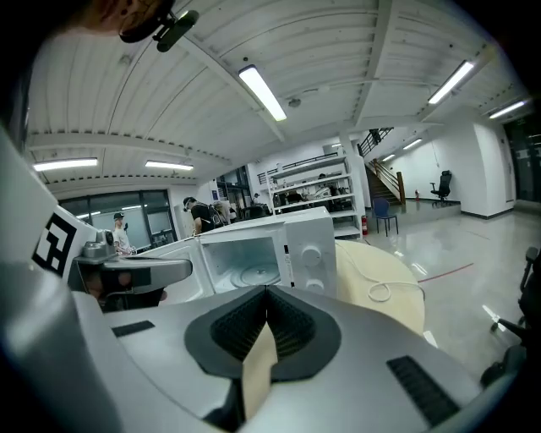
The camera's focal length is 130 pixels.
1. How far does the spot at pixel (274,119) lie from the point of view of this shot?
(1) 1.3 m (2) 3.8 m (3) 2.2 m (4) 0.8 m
(3) 2.2 m
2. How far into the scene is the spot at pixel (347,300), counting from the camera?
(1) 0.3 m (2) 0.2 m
(1) 0.3 m
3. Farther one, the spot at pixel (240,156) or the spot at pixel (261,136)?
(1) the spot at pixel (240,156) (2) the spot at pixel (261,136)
(1) the spot at pixel (240,156)
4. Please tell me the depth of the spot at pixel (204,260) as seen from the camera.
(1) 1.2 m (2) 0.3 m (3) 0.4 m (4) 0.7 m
(3) 0.4 m
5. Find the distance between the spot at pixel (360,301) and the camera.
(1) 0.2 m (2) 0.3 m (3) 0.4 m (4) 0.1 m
(2) 0.3 m
